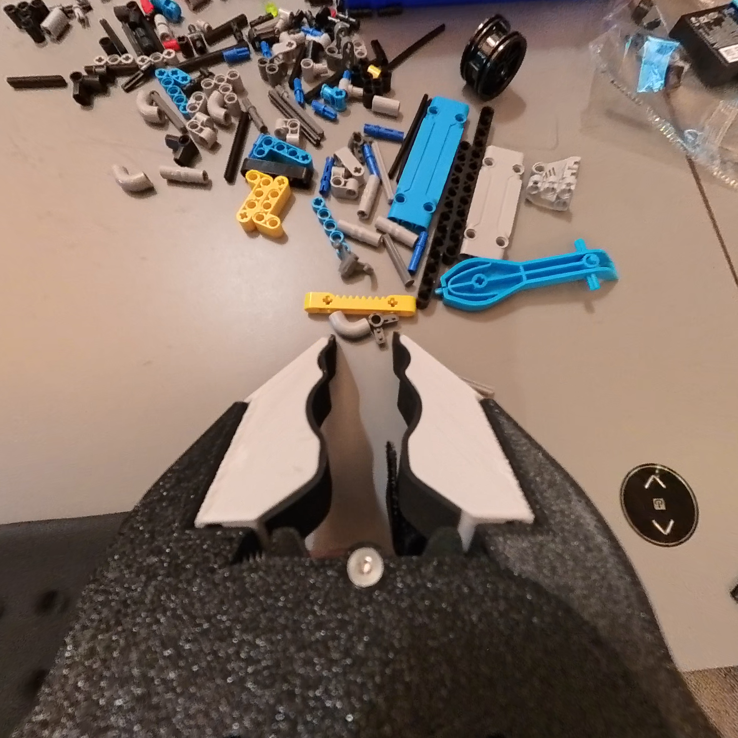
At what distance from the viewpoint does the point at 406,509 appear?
76mm

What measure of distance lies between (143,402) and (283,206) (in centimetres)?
12.5

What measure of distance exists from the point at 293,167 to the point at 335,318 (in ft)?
0.303

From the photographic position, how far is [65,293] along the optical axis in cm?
15.9

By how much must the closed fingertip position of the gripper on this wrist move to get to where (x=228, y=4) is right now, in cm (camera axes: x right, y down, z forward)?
(-9.3, -23.0, 5.6)

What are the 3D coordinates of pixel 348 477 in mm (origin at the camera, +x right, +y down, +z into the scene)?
(-9, 50, 142)

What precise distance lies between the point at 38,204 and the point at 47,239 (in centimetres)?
2.4

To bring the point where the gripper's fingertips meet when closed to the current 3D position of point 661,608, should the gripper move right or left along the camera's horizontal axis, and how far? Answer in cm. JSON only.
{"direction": "right", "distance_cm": 12.5}

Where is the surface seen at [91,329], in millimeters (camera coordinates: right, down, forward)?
(-139, -20, 155)

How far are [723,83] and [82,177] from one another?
0.397 metres

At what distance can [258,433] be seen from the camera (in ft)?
0.271

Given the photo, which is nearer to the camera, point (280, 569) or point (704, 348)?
point (280, 569)

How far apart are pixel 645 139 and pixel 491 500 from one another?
25.3cm

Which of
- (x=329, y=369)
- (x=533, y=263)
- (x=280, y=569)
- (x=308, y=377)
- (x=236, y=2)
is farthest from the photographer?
(x=236, y=2)

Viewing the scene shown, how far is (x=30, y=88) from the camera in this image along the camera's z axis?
0.188m

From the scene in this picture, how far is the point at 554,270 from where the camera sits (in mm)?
154

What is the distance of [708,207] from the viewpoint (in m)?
0.181

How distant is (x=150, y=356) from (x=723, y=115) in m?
0.362

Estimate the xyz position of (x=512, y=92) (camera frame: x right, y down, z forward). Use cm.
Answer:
(9.1, -17.5, 19.6)

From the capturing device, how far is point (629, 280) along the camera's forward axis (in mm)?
168

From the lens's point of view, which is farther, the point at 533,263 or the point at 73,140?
the point at 73,140

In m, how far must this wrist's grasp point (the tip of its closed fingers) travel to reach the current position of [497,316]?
0.070

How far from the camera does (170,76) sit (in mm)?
189

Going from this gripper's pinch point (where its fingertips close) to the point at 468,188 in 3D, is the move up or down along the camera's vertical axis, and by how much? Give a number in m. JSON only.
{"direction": "up", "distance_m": 0.085}

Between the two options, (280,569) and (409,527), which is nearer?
(280,569)

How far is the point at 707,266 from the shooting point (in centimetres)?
17.0

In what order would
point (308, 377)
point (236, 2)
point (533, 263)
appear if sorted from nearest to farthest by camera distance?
point (308, 377) < point (533, 263) < point (236, 2)
